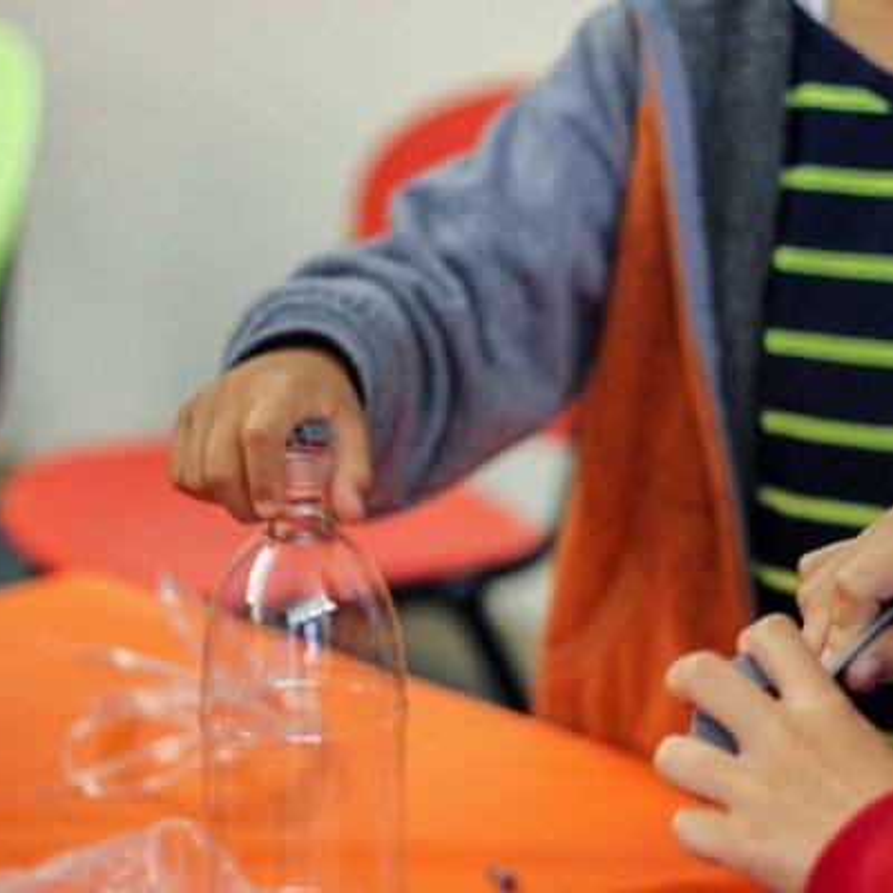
- Compare the depth of the navy and green striped shirt @ x=891, y=293 and the red chair @ x=206, y=539. Which is farther?
= red chair
- Tell me how wide the red chair @ x=206, y=539 is. I need it in feet.
= 1.5
- Measure the navy and green striped shirt @ x=891, y=293 to the red chair @ x=206, y=539, straight line. I need it in feet.
= 3.1
